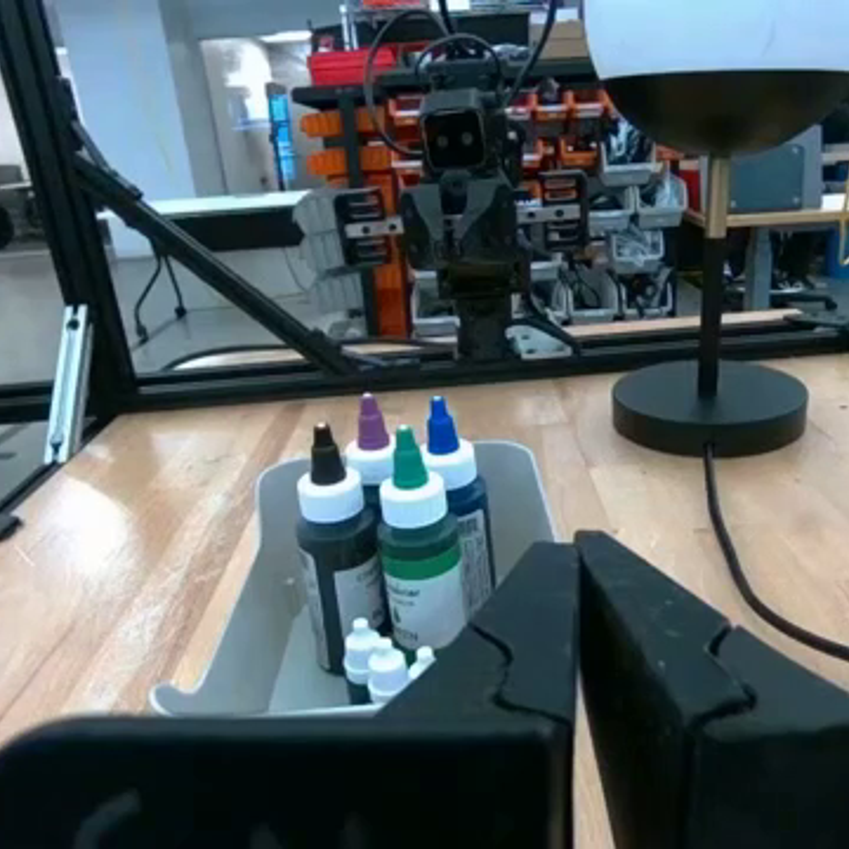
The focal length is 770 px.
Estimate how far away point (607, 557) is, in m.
0.09
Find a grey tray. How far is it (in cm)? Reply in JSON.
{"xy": [262, 680], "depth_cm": 33.8}
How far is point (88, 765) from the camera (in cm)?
3.5
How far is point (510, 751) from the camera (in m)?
0.04
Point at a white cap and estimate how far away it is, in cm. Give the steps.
Pixel: (413, 508)
Opposite edges: (380, 508), (443, 496)
Apparent span = √((443 − 380)² + (508 − 496)²) = 64 px
Physical span ≈ 2.6 cm
Depth = focal length × physical span ÷ apparent span = 770 × 2.6 ÷ 64 = 31.3 cm
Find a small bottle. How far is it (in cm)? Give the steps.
Pixel: (336, 527)
Opposite edges: (325, 424), (346, 624)
Apparent span = √((346 − 325)² + (624 − 424)²) = 201 px
Physical span ≈ 9.1 cm
Depth = focal length × physical span ÷ apparent span = 770 × 9.1 ÷ 201 = 34.9 cm
